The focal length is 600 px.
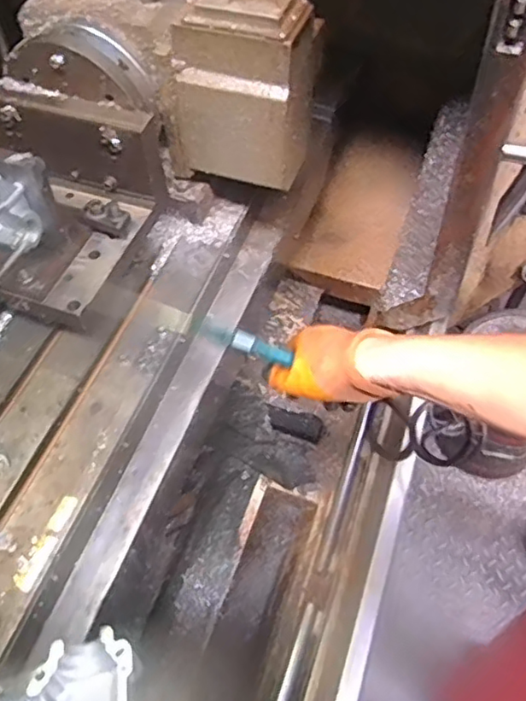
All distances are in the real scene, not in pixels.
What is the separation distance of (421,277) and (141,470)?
631mm

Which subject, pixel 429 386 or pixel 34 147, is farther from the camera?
pixel 34 147

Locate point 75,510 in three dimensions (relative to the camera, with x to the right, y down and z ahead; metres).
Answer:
(-0.271, 0.230, 0.871)

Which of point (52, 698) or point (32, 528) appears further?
point (32, 528)

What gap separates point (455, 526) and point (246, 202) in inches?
39.24

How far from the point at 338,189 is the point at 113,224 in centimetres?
107.2

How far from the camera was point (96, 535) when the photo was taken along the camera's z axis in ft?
3.049

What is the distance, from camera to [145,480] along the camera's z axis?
0.973m

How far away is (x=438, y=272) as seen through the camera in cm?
100.2

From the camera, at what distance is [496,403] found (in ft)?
1.524

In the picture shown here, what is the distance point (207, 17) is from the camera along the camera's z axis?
0.876 metres

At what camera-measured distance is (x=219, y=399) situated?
1424mm

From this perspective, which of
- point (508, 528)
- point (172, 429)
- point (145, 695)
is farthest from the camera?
point (508, 528)

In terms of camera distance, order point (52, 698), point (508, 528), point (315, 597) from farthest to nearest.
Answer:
point (508, 528)
point (315, 597)
point (52, 698)

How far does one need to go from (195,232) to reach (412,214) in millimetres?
500

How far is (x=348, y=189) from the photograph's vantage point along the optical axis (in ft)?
6.081

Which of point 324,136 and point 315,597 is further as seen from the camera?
point 324,136

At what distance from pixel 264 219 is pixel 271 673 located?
3.018 feet

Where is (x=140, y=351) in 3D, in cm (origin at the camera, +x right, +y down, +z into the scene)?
(-20.5, 0.1, 100.4)

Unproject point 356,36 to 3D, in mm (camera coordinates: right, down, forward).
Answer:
(284, -956, 1806)

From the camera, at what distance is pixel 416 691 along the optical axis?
1.367 metres

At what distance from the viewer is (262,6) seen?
858 millimetres

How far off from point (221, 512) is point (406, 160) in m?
1.283
